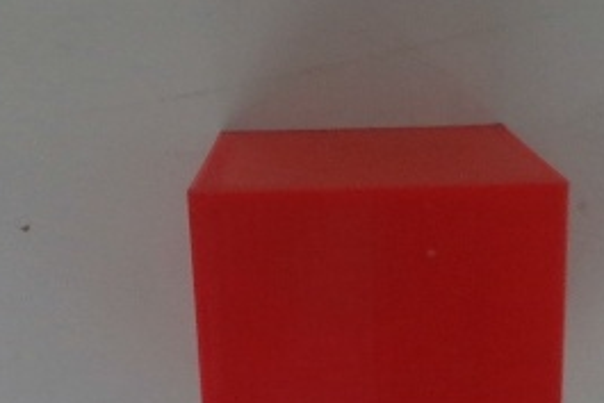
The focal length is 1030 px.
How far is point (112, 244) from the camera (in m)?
0.178
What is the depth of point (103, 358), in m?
0.183
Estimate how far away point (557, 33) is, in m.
0.171
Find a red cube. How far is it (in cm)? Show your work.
Position in the image: (379, 235)
Opposite edges: (198, 334), (562, 323)
Apparent size = sqrt((562 - 198)^2 + (334 - 323)^2) = 364 px
Real size: about 4.5 cm
Depth = focal length * real size / apparent size = 1030 * 4.5 / 364 = 12.7 cm
